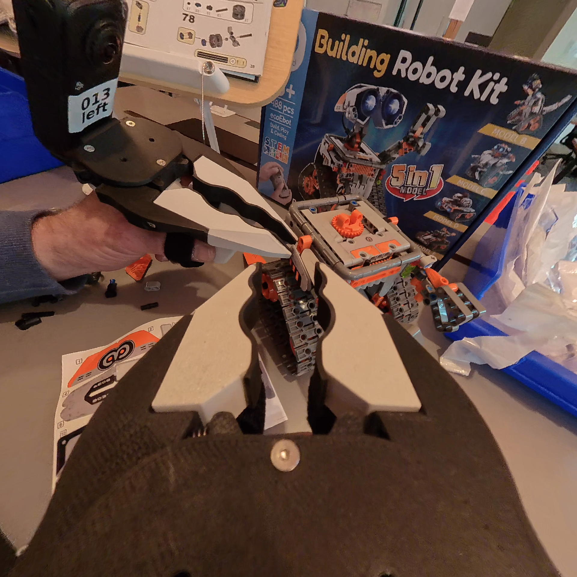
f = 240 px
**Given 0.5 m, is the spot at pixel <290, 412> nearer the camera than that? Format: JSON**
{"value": true}

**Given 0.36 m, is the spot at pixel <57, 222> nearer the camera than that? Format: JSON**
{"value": true}

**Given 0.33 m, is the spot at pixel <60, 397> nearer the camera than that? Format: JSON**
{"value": true}

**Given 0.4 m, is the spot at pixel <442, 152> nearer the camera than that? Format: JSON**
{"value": true}

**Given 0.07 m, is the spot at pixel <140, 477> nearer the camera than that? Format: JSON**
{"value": true}

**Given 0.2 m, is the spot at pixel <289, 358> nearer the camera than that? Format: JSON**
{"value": false}

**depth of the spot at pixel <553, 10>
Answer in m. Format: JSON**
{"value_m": 4.30}

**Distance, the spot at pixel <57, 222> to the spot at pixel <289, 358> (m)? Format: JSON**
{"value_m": 0.23}

